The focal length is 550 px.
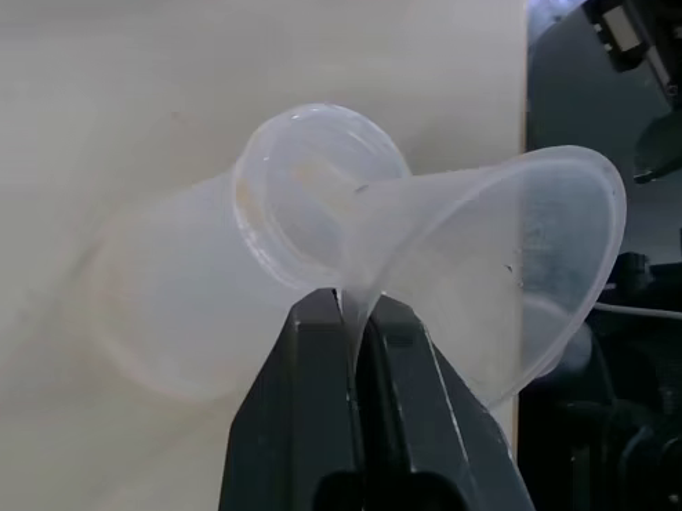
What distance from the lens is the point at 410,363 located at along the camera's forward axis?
7.0 cm

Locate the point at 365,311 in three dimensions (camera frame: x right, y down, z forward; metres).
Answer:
(0.003, 0.008, 0.081)

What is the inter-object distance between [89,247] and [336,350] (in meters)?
0.16

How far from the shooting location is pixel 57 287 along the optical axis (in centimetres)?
19.1

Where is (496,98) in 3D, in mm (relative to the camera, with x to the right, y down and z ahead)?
(93, -95, 338)

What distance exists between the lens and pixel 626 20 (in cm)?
25.6

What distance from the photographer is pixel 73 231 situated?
19.8cm

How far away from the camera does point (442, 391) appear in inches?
2.65

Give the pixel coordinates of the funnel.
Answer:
(489, 275)

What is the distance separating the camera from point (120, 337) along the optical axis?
0.19 metres

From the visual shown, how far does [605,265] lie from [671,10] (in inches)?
7.61

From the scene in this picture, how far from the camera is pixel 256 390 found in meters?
0.07

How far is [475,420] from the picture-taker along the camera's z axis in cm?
6.5

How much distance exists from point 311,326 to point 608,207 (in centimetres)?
6.4
